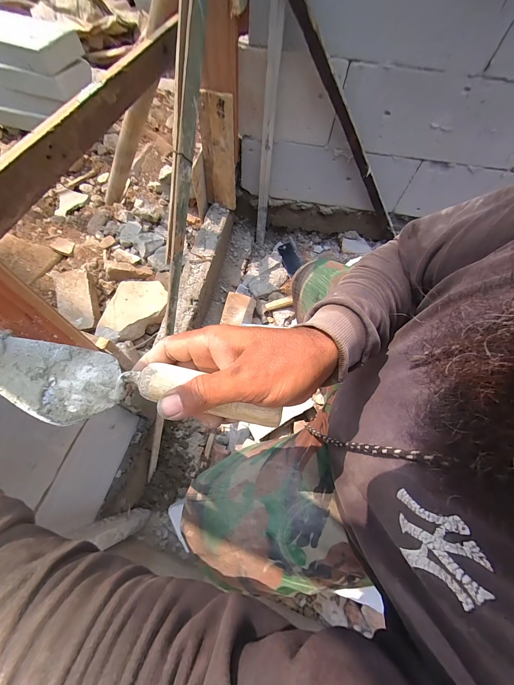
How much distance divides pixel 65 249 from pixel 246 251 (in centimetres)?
70.2

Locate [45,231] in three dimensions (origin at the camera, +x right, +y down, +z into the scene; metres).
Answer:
(-0.893, -0.468, 1.097)

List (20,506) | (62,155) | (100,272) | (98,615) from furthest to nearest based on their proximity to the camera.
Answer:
(100,272)
(62,155)
(20,506)
(98,615)

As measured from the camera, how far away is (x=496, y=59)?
65.6cm

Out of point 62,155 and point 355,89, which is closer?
point 62,155

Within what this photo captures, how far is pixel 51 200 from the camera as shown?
3.968 ft

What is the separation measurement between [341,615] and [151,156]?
5.957 ft

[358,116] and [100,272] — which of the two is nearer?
[358,116]

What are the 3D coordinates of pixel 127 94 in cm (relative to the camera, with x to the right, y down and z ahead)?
(-23.6, -45.3, 47.4)

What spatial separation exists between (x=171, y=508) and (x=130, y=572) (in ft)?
1.52

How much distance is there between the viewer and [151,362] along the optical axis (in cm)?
22.4

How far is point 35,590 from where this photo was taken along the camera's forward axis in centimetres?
17.1

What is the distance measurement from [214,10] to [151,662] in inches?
40.04

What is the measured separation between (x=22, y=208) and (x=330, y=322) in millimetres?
417

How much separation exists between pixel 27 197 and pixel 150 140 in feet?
4.14

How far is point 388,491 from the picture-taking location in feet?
0.76

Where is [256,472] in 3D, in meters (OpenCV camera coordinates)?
(0.000, 0.201, 0.400)

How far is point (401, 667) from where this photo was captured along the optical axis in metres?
0.15

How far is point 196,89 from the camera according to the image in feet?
1.03

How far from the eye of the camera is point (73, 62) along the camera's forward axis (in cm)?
102.9

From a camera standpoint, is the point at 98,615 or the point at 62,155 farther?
the point at 62,155

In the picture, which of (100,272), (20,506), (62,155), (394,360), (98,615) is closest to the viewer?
(98,615)

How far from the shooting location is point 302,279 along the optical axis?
0.57m
